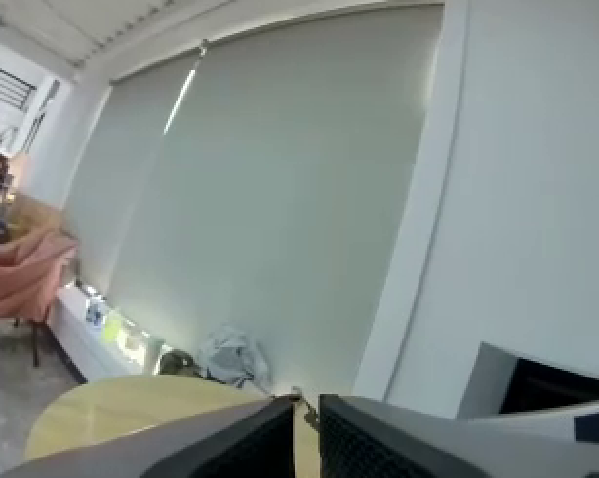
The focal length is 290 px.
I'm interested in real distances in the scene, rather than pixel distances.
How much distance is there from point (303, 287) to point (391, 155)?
0.61 metres

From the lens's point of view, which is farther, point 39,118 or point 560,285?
point 39,118

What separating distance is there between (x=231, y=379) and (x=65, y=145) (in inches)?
139.97

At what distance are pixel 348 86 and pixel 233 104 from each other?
72.2cm

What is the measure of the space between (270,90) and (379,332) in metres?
1.36

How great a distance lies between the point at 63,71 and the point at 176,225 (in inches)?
143.28

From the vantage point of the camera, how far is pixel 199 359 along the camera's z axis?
1.17 meters

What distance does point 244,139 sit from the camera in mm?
1508

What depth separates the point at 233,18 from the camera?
1.79 meters

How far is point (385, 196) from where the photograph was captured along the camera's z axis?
41.65 inches

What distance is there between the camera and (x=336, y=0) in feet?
4.66

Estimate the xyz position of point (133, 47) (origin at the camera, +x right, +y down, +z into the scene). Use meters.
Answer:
(-1.630, -1.911, 2.442)

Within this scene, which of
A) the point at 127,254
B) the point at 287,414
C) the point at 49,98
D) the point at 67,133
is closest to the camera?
the point at 287,414

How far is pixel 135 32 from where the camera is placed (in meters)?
2.34

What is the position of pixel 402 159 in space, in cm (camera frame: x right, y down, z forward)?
(38.5, -30.2, 106.0)

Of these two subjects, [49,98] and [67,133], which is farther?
[49,98]

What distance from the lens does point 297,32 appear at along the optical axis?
5.177 ft

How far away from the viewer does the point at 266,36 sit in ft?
5.62

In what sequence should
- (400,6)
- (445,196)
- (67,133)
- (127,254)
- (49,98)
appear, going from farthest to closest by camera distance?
(49,98), (67,133), (127,254), (400,6), (445,196)

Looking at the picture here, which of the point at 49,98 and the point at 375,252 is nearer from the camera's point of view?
the point at 375,252

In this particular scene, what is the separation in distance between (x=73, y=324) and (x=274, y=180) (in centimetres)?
159.5

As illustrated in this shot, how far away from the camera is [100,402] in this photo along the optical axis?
47.3 centimetres

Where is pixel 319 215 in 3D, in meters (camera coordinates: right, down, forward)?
(0.078, -0.094, 1.176)
